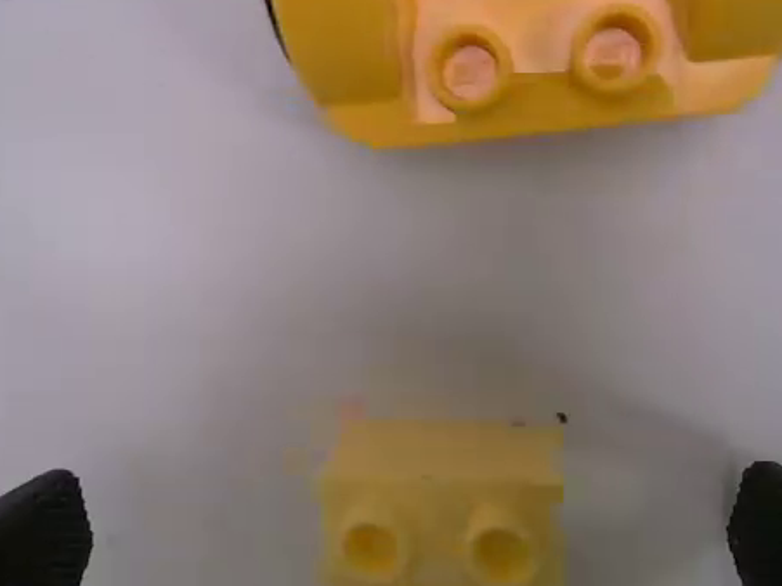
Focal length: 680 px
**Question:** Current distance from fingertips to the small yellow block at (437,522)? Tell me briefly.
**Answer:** Roughly 0.010 meters.

